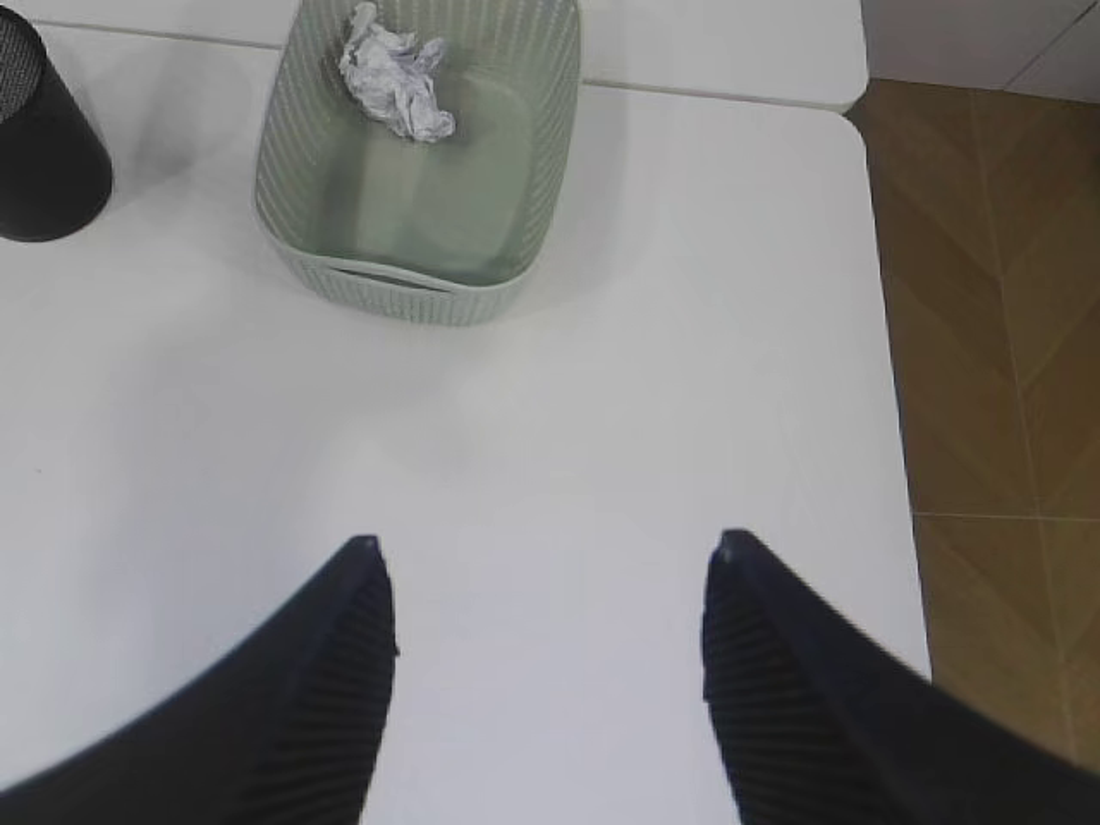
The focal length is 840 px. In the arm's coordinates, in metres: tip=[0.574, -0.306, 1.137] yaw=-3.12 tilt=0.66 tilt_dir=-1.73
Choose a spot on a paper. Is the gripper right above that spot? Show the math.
Paper: at (384, 73)
Where the gripper would land: (446, 564)
Gap right in the image ≈ -0.041 m
Gap up in the image ≈ 0.276 m
Image right, in the arm's axes = (cos(yaw), sin(yaw)) = (cos(-3.12), sin(-3.12)) = (-1.000, -0.022)
Image up, in the arm's axes = (-sin(yaw), cos(yaw)) = (0.022, -1.000)
Move = gap right × image right + gap up × image up = -0.041 × (-1.000, -0.022) + 0.276 × (0.022, -1.000) = (0.047, -0.275) m
Goal = tip + move = (0.574, -0.306) + (0.047, -0.275) = (0.621, -0.581) m
Distance to move = √(0.047² + (-0.275)²) = 0.279 m
Lined up (within 0.02 m)? 0.279 ≥ 0.02, so no
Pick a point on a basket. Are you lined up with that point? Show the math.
Basket: at (396, 227)
Where the gripper would land: (446, 564)
Gap right in the image ≈ -0.034 m
Gap up in the image ≈ 0.203 m
Image right, in the arm's axes = (cos(yaw), sin(yaw)) = (cos(-3.12), sin(-3.12)) = (-1.000, -0.022)
Image up, in the arm's axes = (-sin(yaw), cos(yaw)) = (0.022, -1.000)
Move = gap right × image right + gap up × image up = -0.034 × (-1.000, -0.022) + 0.203 × (0.022, -1.000) = (0.038, -0.202) m
Goal = tip + move = (0.574, -0.306) + (0.038, -0.202) = (0.612, -0.508) m
Distance to move = √(0.038² + (-0.202)²) = 0.206 m
Lined up (within 0.02 m)? 0.206 ≥ 0.02, so no
